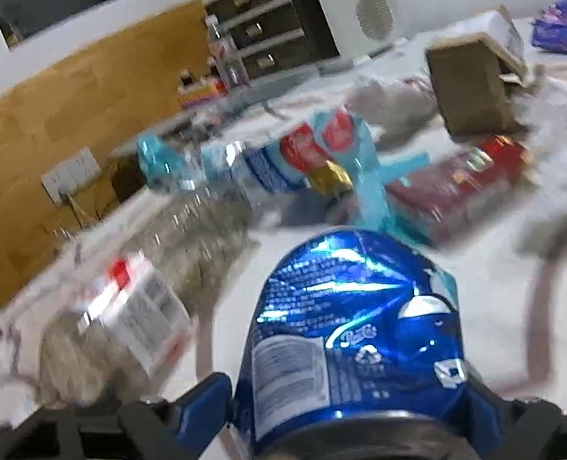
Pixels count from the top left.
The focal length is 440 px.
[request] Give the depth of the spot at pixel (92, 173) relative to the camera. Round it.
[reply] 1.17 meters.
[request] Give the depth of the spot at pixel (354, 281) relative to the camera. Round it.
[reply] 0.13 meters.
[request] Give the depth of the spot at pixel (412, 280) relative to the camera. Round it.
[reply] 0.12 meters.
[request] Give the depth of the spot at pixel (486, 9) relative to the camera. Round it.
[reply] 0.86 meters.
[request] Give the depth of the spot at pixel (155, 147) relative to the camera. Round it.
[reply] 0.38 meters.
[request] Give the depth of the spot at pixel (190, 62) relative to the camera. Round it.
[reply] 1.37 meters.
